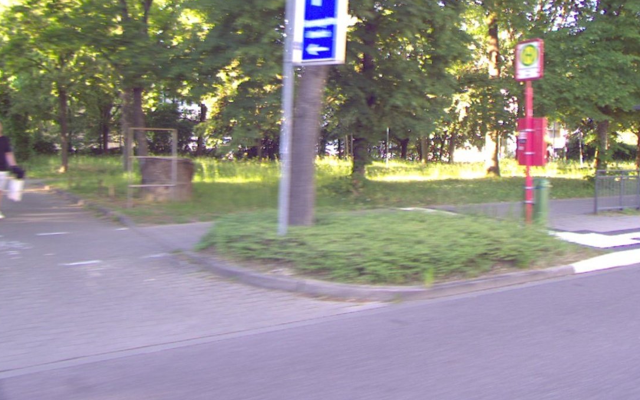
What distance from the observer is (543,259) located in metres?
7.94

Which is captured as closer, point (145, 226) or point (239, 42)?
point (145, 226)

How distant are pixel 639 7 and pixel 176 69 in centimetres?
1432

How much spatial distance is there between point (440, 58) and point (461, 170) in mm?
13740

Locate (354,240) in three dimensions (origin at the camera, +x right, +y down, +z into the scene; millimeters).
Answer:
(381, 437, 6725)

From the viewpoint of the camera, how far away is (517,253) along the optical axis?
308 inches

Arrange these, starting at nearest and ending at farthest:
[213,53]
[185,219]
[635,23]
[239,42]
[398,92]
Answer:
[185,219]
[239,42]
[213,53]
[398,92]
[635,23]

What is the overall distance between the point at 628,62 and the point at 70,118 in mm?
30538

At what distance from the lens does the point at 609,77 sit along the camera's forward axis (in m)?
18.2

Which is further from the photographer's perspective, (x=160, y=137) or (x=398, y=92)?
(x=160, y=137)

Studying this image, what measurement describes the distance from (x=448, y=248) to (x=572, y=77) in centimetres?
1348

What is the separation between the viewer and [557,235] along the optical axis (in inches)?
337

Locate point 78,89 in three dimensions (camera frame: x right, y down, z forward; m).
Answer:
(-12.11, -5.29, 28.20)

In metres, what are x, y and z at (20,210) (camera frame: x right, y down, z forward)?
(-5.81, 0.21, 11.03)

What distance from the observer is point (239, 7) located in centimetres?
1122

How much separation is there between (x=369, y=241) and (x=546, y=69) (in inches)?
555

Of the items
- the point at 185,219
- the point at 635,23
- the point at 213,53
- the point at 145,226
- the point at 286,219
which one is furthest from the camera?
the point at 635,23

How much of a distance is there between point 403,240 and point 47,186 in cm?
1310

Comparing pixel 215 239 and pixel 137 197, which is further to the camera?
pixel 137 197

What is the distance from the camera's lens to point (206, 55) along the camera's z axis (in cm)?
1200

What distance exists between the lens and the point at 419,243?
692 cm

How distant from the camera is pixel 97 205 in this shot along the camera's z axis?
12.0 m

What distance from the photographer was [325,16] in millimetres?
6353
